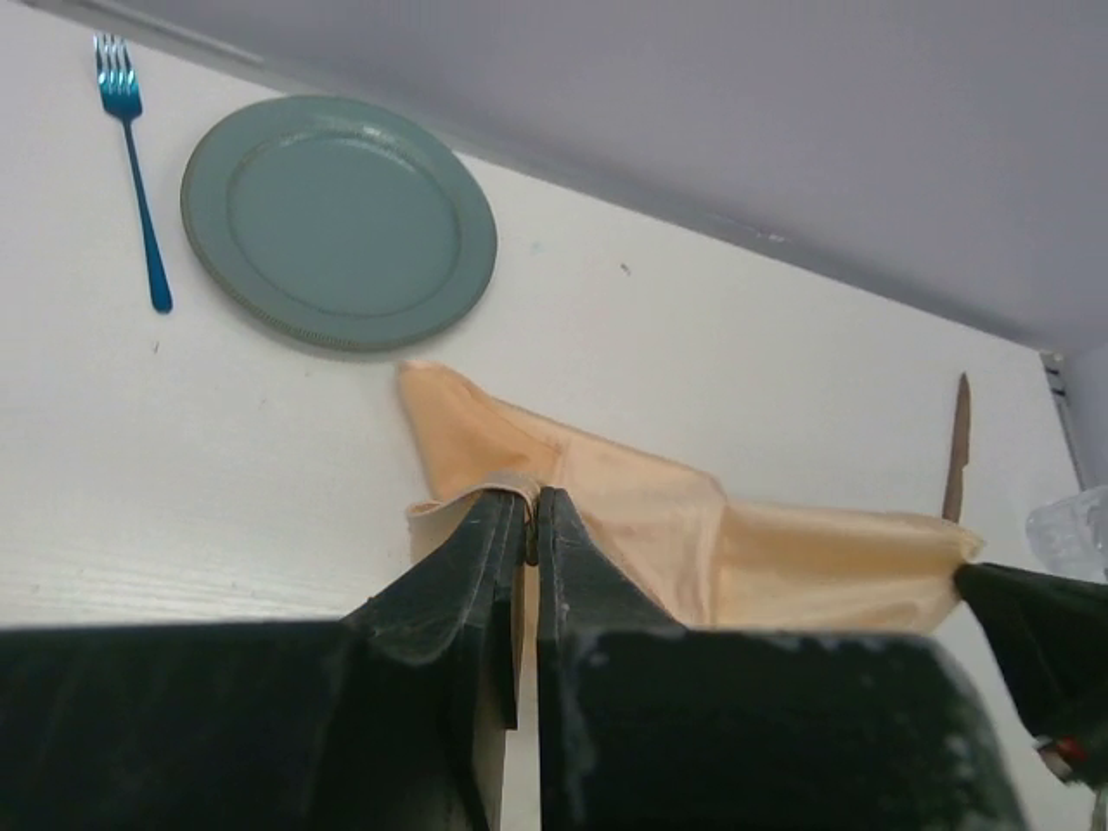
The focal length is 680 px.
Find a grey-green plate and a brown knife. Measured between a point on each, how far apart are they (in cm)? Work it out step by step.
Grey-green plate: at (329, 212), depth ≈ 49.8 cm
Brown knife: at (959, 442), depth ≈ 69.2 cm
Gap in the image plane ≈ 60.8 cm
Depth gap = 69.2 - 49.8 = 19.4 cm
Straight-line distance = √(gap in the image plane² + depth gap²) = √(60.8² + 19.4²) = 63.8 cm
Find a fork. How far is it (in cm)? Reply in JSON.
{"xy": [116, 78], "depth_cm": 47.4}
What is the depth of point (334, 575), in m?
0.413
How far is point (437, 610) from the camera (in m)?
0.079
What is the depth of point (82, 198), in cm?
44.1
